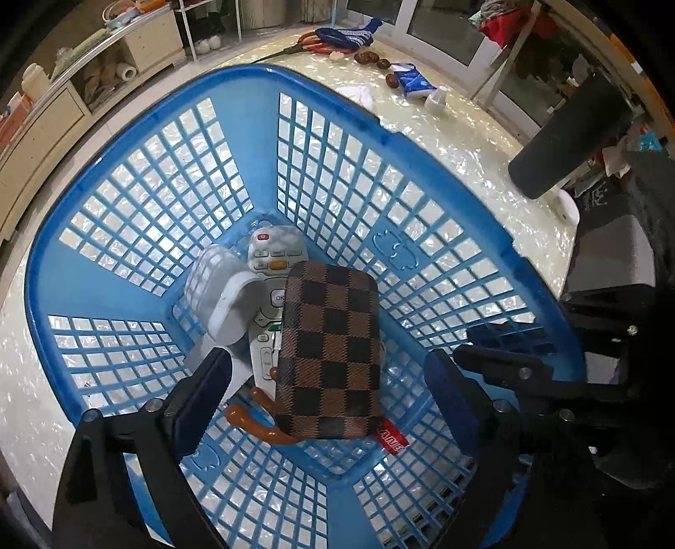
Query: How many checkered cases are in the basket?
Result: There is one checkered case in the basket.
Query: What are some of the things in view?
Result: A blue basket, a checkered case, a white remote and a red wrapper
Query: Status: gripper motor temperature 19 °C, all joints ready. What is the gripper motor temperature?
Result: 19 °C
Query: Compare the white remote at (270, 262) with the brown checkered case at (333, 354): which one is closer to the camera? Use a full sentence.
Result: Comparing how far the white remote at (270, 262) and the brown checkered case at (333, 354) are from the camera, the nearer is the brown checkered case.
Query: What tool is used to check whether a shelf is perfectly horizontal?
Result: A spirit level
Query: Kindly provide the distance between the brown hook-shaped toy at (243, 418) and the brown checkered case at (333, 354). Use a full sentence.
Result: A string stretched from the brown hook-shaped toy at (243, 418) to the brown checkered case at (333, 354) would measure 7.9 cm.
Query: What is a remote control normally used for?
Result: Operating a device from a distance
